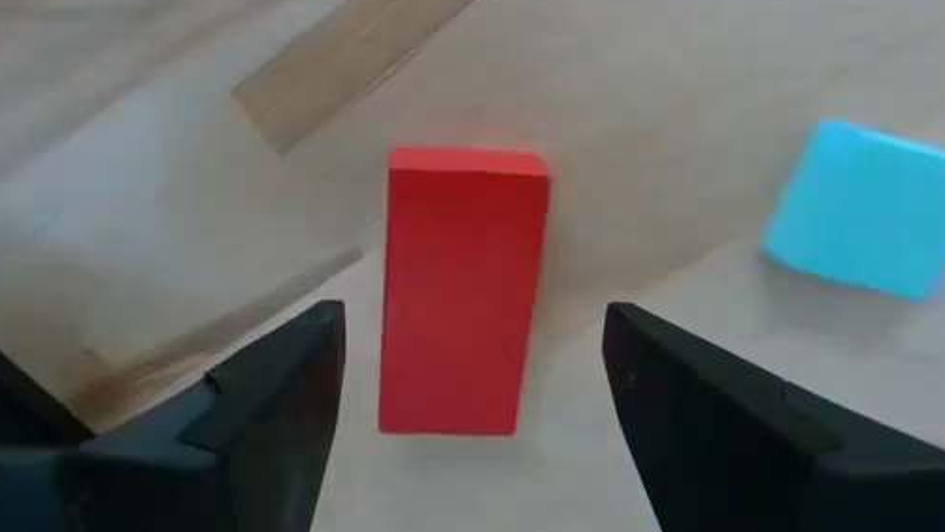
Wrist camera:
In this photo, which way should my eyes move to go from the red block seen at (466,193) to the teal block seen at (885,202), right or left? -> right
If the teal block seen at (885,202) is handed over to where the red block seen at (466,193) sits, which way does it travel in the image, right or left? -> left
